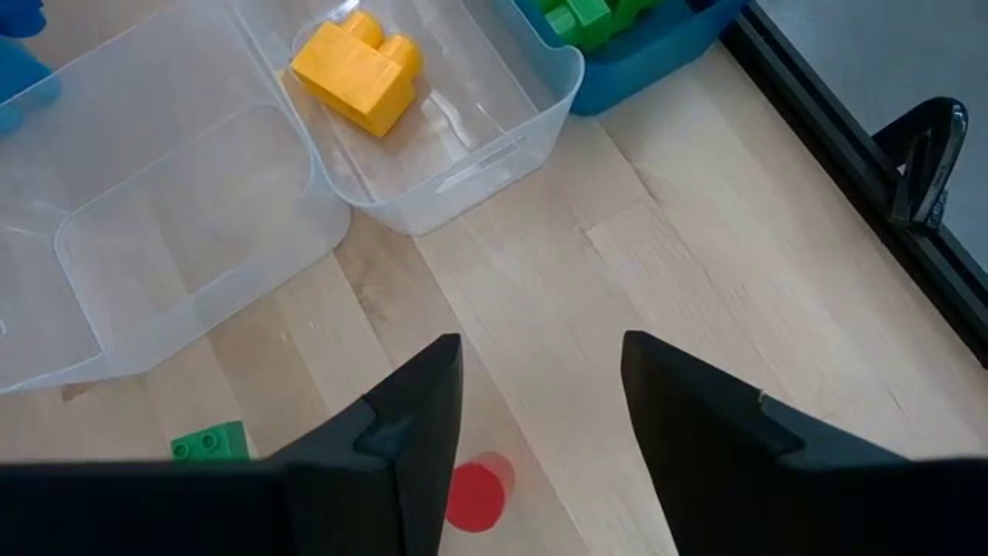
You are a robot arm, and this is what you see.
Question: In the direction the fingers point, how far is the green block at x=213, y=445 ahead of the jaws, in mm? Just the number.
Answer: 130

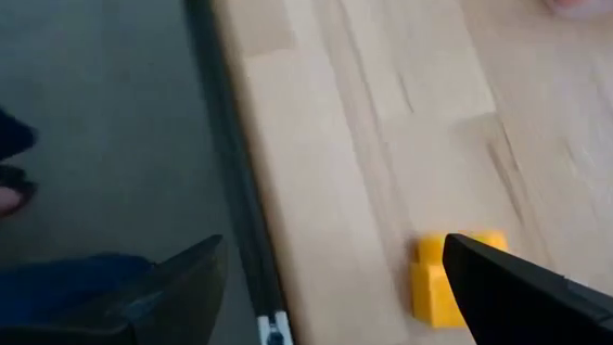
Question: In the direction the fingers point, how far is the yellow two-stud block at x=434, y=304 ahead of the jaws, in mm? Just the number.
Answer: 90

